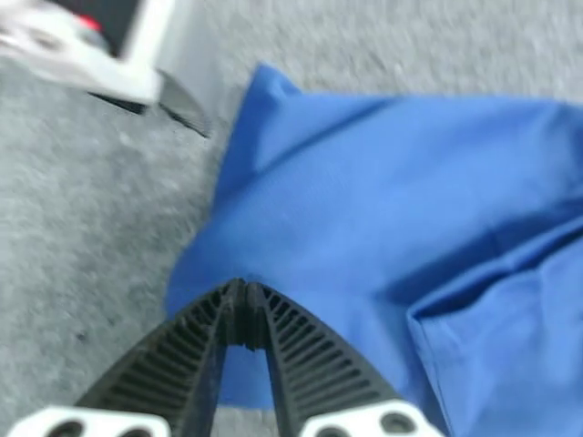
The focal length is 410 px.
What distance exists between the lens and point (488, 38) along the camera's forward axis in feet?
0.741

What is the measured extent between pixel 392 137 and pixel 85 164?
0.519ft

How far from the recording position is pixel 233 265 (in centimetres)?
16.6

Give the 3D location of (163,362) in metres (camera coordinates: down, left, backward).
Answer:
(0.031, 0.029, -0.089)

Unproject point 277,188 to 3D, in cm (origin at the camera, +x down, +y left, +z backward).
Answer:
(-1.3, 0.8, -17.1)

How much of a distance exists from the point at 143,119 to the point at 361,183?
127 millimetres

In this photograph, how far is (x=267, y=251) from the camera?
167mm

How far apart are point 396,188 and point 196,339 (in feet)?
0.376

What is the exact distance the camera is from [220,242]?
0.551 feet

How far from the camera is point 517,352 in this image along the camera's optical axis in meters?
0.170

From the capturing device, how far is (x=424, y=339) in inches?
6.57

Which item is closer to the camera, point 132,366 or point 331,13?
point 132,366

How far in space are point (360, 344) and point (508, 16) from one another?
0.198 meters

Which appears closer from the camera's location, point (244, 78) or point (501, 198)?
point (501, 198)

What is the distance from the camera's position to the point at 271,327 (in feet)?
0.342

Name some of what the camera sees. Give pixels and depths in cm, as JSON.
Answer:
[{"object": "blue shirt", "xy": [365, 228], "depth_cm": 17.7}]

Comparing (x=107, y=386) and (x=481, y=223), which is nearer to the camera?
(x=107, y=386)

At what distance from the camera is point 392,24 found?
0.233 metres
